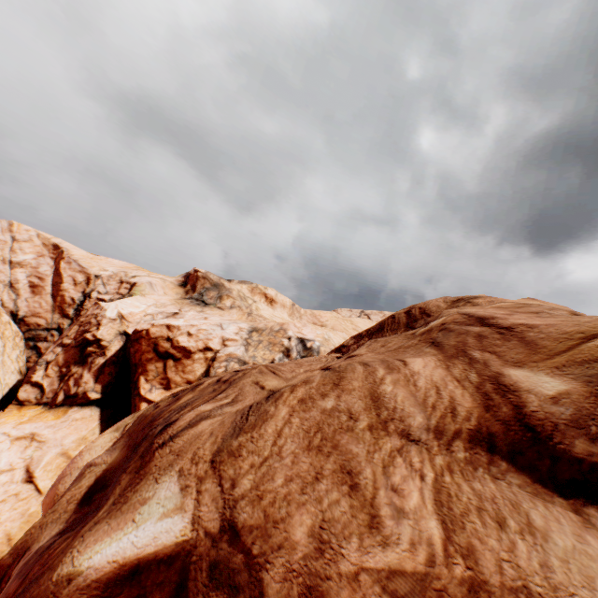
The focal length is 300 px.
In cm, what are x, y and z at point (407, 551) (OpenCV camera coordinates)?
(120, 280, 331)

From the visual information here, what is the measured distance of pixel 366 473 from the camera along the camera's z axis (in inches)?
165

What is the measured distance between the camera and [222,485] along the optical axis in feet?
13.9

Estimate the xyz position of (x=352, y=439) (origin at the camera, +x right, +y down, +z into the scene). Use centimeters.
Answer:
(82, 216, 459)

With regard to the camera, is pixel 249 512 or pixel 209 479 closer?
pixel 249 512

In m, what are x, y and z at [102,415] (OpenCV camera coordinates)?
(-15.58, 9.22, 23.69)

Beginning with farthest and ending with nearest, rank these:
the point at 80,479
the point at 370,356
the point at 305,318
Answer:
the point at 305,318, the point at 80,479, the point at 370,356

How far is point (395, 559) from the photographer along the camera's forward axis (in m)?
3.27

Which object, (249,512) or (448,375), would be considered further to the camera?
(448,375)

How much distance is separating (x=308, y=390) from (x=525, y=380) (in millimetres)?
3745

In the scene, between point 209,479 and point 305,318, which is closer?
point 209,479

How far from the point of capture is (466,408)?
4.89m

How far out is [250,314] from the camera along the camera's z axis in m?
34.9

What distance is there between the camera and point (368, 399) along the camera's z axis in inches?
204

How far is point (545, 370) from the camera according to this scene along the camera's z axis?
5.22 metres

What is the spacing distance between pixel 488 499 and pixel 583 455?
57.3 inches

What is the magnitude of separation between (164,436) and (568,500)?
6.35m

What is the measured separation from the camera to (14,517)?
1788 cm

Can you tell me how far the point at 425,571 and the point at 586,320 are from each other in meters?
5.78

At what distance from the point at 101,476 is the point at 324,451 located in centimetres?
793

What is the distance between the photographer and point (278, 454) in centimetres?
445

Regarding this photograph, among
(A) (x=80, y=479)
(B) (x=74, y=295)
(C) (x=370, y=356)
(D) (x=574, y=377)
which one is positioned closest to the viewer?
(D) (x=574, y=377)

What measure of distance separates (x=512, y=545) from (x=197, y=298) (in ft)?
120
